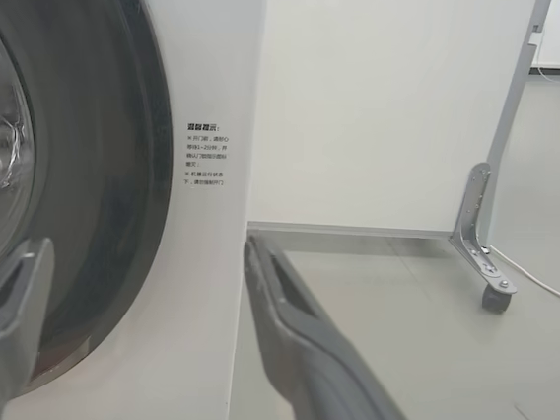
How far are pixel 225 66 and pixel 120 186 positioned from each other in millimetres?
110

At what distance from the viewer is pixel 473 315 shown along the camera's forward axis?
103.2 cm

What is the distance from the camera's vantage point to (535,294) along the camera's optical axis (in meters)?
1.13

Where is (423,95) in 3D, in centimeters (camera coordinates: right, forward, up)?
(26.5, 102.7, 21.9)

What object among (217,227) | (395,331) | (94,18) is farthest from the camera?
(395,331)

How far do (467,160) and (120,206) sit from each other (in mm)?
909

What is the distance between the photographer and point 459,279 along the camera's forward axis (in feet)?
3.80

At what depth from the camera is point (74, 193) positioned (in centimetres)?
33.4

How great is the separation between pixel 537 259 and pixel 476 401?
568mm

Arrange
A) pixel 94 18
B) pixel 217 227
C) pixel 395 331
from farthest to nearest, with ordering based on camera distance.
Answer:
pixel 395 331 → pixel 217 227 → pixel 94 18

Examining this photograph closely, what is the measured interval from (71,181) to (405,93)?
2.674 ft

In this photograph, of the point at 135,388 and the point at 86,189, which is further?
the point at 135,388

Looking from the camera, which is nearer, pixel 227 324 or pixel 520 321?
pixel 227 324

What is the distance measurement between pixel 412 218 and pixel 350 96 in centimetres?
31.2

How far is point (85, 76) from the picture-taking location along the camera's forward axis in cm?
30.1

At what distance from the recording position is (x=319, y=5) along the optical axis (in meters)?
0.93

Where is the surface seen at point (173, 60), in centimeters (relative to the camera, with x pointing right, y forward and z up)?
(-7.2, 32.6, 10.2)

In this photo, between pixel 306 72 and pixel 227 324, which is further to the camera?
pixel 306 72

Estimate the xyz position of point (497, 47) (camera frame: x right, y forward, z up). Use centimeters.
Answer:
(38.6, 100.9, 29.5)

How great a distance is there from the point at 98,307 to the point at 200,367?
13.2 cm

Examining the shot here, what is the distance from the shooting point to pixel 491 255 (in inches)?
50.19

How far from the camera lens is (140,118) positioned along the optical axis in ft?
1.03

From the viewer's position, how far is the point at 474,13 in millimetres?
975
